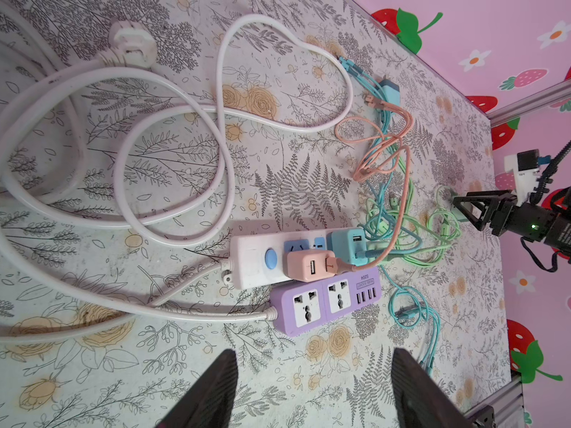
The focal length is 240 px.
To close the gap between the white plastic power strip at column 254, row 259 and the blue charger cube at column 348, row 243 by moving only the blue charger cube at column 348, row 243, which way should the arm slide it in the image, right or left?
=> left
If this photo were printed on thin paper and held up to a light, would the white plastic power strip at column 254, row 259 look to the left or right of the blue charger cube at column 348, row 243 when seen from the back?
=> right
